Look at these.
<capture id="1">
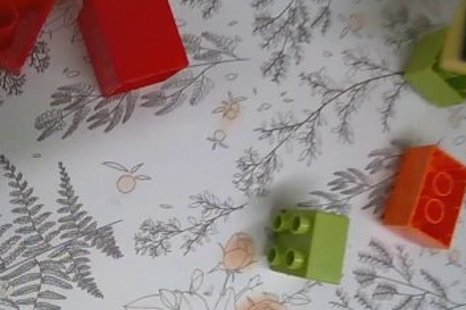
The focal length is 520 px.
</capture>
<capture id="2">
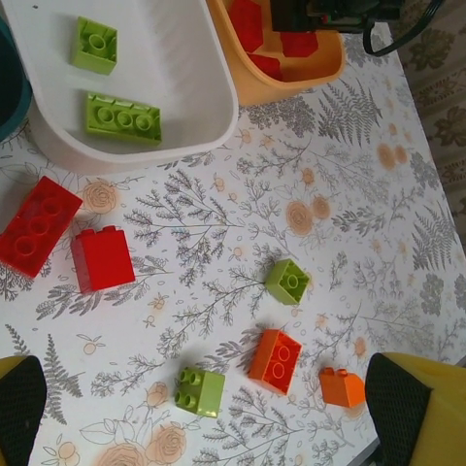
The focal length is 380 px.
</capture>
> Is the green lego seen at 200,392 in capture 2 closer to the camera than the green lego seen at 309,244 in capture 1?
No
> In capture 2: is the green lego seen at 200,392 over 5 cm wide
No
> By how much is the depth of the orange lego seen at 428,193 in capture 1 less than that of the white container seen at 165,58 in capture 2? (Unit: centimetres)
7.9 cm
